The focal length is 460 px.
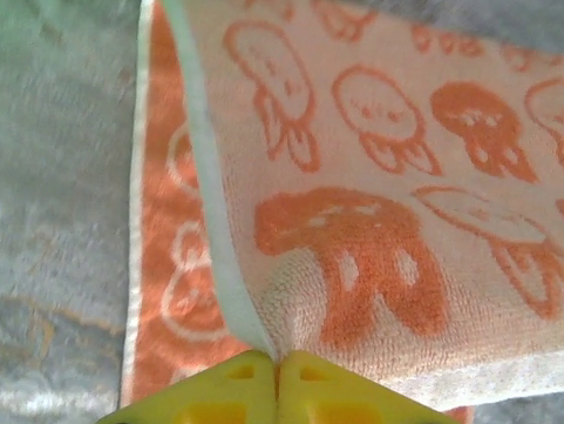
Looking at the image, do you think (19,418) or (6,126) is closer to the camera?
(6,126)

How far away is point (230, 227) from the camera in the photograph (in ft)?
0.354

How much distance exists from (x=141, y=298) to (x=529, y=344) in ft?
0.577

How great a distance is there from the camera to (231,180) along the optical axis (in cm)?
11.9

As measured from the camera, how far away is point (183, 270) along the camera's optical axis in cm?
23.7

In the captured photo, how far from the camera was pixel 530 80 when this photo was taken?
0.252m

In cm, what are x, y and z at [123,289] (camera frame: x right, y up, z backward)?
(-7.9, -3.9, -22.8)

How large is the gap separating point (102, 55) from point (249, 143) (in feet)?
0.371

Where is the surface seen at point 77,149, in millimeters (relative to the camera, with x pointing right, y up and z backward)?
(-94, 28, -207)

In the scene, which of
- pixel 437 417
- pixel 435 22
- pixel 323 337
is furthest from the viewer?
pixel 435 22

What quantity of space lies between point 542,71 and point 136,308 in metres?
0.259

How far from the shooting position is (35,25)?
0.191 metres

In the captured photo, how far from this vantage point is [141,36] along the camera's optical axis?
0.683 ft

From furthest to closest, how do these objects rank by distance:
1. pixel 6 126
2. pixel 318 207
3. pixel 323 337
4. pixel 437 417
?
pixel 6 126 → pixel 318 207 → pixel 323 337 → pixel 437 417

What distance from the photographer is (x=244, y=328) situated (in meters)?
0.092

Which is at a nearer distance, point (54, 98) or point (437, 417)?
point (437, 417)

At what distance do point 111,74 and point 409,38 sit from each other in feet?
0.480

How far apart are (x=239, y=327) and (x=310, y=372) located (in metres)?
0.019

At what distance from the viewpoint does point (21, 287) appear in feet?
0.687

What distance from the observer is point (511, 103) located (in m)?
0.232

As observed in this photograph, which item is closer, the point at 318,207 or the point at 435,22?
the point at 318,207

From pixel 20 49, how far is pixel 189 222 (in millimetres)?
107

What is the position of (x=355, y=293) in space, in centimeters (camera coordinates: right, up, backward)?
(1.7, -1.8, -10.6)
